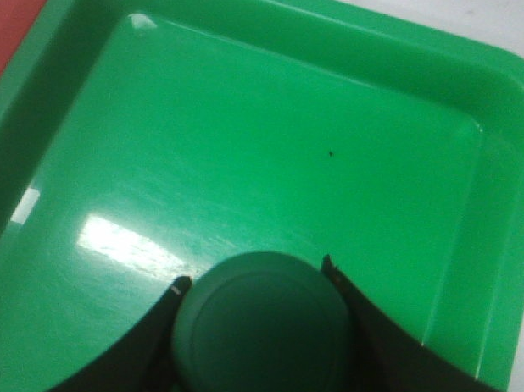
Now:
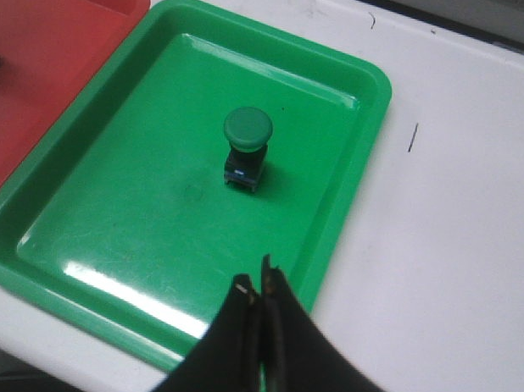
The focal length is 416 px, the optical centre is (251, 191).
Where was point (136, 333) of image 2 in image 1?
out of view
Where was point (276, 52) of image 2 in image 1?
[310, 37]
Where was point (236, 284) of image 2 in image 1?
on the gripper
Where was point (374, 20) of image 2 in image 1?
out of view
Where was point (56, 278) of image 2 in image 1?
out of view
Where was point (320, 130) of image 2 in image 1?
[405, 196]
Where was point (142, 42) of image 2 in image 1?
[49, 51]
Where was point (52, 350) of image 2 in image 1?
out of view
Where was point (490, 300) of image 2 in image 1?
out of view
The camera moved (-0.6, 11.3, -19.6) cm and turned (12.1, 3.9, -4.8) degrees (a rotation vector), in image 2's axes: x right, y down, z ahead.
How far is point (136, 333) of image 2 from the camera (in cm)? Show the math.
In image 1: out of view, so can't triangulate
Estimated depth ≈ 29.0 cm
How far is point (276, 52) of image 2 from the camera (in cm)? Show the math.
In image 1: (310, 37)
Lens distortion: small
Without the rotation = (310, 37) rotated by (-12.1, -3.9, 4.8) degrees = (287, 136)
Disparity in y = 136 - 52 = 84 px
Pixels from centre = 136 - 191 = -55 px
Depth = (focal length × move down - pixels from centre × move ahead) / disparity = (416 × 11.3 - (-55) × (-19.6)) / 84 = (4700.8 - 1078) / 84 = 3622.8 / 84 = 43.1 cm
